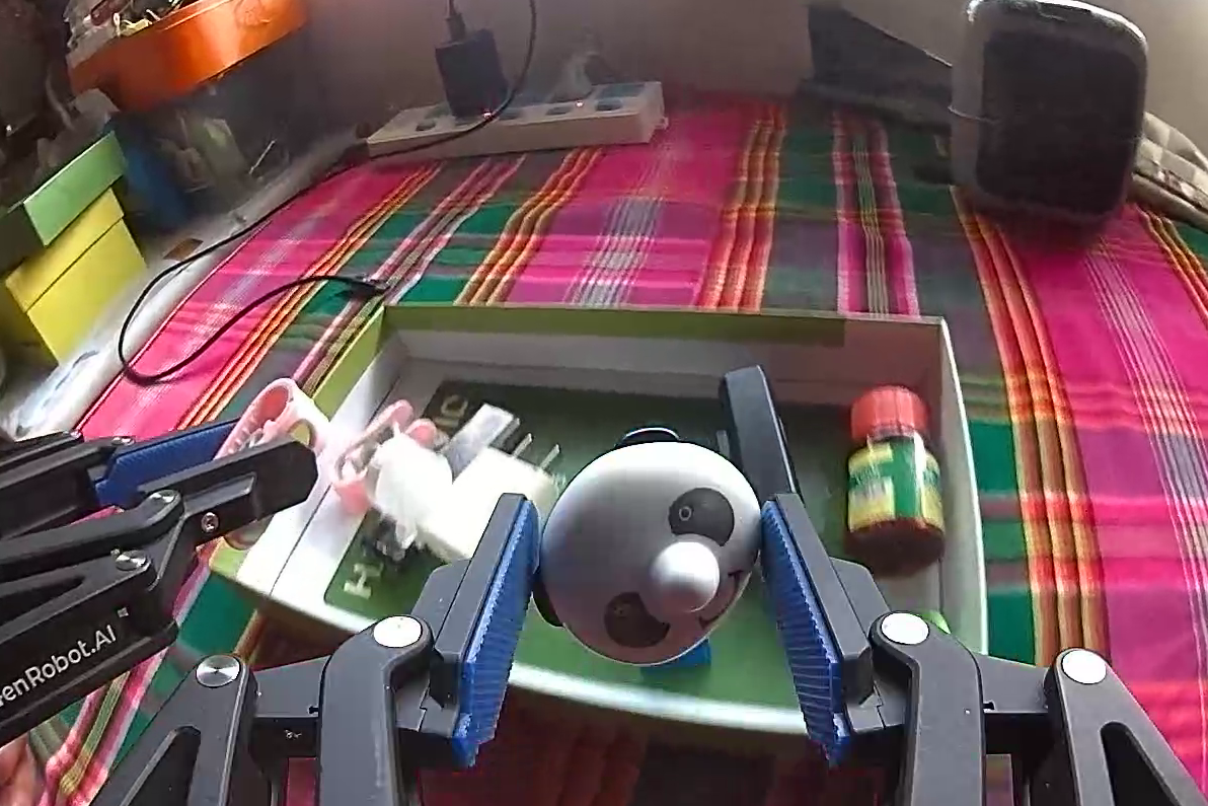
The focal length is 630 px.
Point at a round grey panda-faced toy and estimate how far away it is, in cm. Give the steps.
Pixel: (649, 544)
Edge pixels: (566, 488), (731, 605)
Size in the image = √((731 − 566)² + (605 − 488)²) = 202 px
Physical size ≈ 3.7 cm
Distance = focal length × physical size / size in the image = 630 × 3.7 / 202 = 11.5 cm
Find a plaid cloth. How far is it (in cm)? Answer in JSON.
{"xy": [1161, 453], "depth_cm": 18.7}
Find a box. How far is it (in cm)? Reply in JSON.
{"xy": [536, 353], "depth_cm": 26.4}
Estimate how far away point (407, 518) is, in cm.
19.5
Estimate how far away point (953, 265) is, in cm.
29.3
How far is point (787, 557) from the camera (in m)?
0.098
